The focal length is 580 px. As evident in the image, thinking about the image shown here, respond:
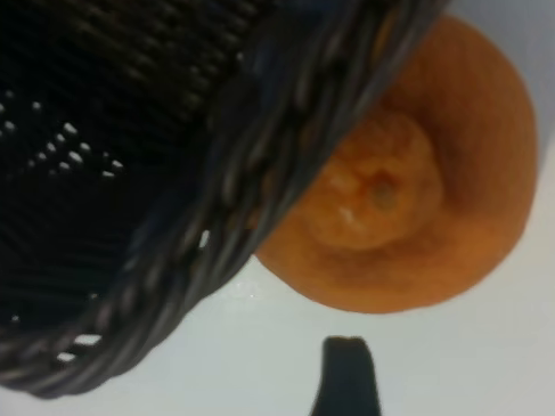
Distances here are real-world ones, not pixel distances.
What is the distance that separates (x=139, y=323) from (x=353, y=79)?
7.2cm

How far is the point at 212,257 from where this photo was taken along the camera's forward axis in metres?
0.130

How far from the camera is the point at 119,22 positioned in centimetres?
20.9

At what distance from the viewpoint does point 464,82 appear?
0.539 feet

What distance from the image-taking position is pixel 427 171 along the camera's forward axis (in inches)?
6.35

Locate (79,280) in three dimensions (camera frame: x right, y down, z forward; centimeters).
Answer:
(-5.3, 2.0, 15.6)

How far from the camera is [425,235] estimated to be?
171 millimetres

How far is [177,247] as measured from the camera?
13.0cm

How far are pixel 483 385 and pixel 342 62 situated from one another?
0.493ft

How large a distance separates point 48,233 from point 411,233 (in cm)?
11.0

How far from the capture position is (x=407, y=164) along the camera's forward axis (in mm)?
159

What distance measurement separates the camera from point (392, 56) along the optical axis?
119 millimetres

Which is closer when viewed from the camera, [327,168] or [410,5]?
[410,5]

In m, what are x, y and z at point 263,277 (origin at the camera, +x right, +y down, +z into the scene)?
(-0.005, 0.027, 0.225)

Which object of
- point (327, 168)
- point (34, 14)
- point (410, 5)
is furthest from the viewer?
point (34, 14)

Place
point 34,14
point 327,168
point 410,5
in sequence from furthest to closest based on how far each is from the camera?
point 34,14 > point 327,168 > point 410,5

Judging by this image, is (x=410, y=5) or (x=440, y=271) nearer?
(x=410, y=5)

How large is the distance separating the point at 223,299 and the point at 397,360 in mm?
69

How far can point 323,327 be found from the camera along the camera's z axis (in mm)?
225

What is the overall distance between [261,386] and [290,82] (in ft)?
0.485

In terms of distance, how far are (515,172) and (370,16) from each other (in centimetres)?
7.7

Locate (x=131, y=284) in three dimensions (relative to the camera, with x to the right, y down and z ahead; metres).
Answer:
(-0.033, 0.017, 0.132)

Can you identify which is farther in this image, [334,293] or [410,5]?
[334,293]
